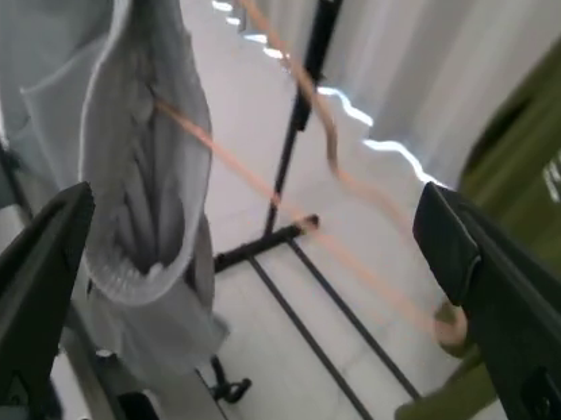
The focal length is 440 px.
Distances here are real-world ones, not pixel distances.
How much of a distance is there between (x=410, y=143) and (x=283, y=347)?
96.2 centimetres

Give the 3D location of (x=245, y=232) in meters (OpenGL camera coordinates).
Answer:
(-0.113, -0.071, -1.370)

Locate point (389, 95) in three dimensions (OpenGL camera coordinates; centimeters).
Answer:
(38.3, 41.0, -160.9)

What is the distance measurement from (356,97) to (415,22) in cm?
45.4

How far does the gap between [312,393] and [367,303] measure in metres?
0.32

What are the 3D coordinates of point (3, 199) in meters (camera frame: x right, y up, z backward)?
(-0.264, 0.010, -0.385)

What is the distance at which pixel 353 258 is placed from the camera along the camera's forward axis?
1.38 m

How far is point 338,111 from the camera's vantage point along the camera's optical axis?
184.2 cm

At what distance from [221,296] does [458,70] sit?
101.8 centimetres

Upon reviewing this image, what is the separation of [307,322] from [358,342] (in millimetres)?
143

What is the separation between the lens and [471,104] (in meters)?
1.44

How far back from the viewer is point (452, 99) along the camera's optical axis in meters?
1.49

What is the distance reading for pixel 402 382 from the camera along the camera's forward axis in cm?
114.2

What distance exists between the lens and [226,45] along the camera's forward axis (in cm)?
205.0

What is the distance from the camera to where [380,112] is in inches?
65.82

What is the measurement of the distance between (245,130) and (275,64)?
1.578 ft

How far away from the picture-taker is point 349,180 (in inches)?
62.83

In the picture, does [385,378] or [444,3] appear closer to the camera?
[385,378]

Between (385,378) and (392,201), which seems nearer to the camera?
(385,378)

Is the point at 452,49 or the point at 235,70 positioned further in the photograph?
the point at 235,70

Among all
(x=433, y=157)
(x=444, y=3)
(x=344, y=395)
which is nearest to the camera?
(x=344, y=395)

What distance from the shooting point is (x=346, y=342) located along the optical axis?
1192mm

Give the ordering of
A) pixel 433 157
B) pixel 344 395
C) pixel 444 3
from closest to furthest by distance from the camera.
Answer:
pixel 344 395
pixel 444 3
pixel 433 157
